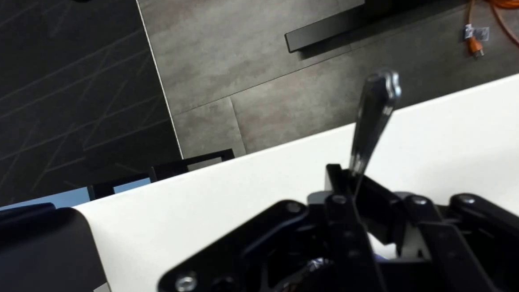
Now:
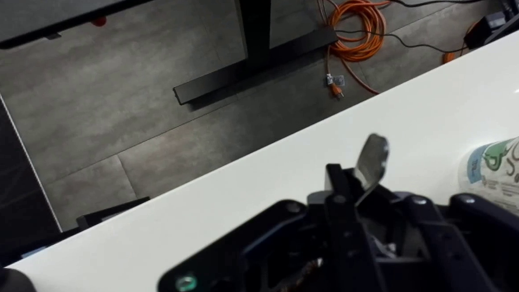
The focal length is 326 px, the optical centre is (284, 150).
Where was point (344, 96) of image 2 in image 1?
[484, 54]
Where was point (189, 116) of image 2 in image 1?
[298, 65]
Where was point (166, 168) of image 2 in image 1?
[270, 115]
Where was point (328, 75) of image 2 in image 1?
[468, 26]
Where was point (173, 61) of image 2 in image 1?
[289, 4]
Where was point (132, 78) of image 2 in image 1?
[250, 22]
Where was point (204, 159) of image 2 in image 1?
[307, 111]
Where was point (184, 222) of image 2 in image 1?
[212, 205]
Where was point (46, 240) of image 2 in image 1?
[138, 176]
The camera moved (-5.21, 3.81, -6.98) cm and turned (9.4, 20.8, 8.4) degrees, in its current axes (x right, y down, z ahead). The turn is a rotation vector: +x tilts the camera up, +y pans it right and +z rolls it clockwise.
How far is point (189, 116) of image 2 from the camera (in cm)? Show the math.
Match in image 1: (298, 65)
Lens distortion: small
Without the rotation = (298, 65) rotated by (-9.4, -20.8, -8.4) degrees = (168, 125)
Disparity in x = 168 - 189 = -21 px
Pixels from centre = 168 - 284 = -116 px
Depth = (focal length × move right - pixels from centre × move ahead) / disparity = (326 × (-5.21) - (-116) × (-6.98)) / (-21) = (-1698.46 - 809.68) / (-21) = -2508.14 / (-21) = 119.4 cm
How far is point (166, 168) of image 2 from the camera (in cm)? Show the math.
Match in image 1: (270, 115)
Lens distortion: small
Without the rotation = (270, 115) rotated by (-9.4, -20.8, -8.4) degrees = (143, 180)
Disparity in x = 143 - 166 = -23 px
Pixels from centre = 143 - 284 = -141 px
Depth = (focal length × move right - pixels from centre × move ahead) / disparity = (326 × (-5.21) - (-141) × (-6.98)) / (-23) = (-1698.46 - 984.18) / (-23) = -2682.64 / (-23) = 116.6 cm
